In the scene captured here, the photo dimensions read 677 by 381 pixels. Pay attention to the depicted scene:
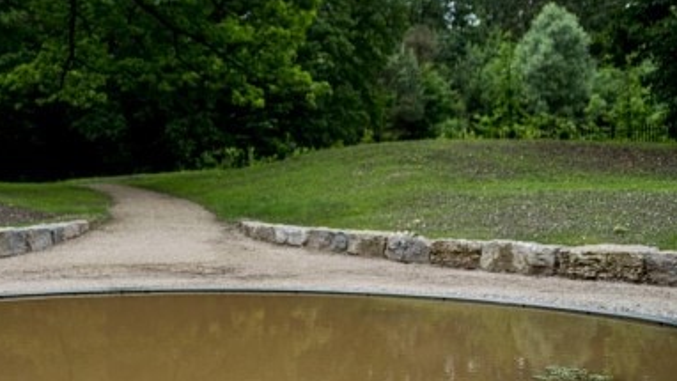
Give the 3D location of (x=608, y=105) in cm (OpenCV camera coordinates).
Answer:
(1105, -353, 4083)

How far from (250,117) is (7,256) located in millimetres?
20799

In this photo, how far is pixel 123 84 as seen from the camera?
897 inches

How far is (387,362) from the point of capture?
579 centimetres

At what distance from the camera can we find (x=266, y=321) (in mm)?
7088

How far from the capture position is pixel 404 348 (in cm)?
626

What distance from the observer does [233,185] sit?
814 inches

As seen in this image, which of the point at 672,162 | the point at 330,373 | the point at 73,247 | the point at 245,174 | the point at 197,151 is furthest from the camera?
the point at 197,151

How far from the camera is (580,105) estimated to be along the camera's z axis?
42888 mm

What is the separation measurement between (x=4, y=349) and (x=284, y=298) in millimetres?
2942

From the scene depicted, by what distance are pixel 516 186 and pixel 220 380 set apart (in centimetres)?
1097

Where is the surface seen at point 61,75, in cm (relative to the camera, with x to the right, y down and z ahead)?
(-684, -285, 2265)

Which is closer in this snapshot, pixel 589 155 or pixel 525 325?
pixel 525 325

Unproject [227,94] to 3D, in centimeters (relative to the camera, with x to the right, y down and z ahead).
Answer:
(-329, -283, 2773)

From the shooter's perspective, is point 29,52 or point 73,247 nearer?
point 73,247

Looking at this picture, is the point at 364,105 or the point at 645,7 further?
the point at 364,105

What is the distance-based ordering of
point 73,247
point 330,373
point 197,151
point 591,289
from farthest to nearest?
point 197,151, point 73,247, point 591,289, point 330,373

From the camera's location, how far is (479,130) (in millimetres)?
34967

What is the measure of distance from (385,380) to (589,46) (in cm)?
4041

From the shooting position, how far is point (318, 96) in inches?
1245

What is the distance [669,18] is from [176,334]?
16.1 metres

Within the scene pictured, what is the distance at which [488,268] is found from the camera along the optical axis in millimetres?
10712

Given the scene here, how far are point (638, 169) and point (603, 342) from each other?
12.1m
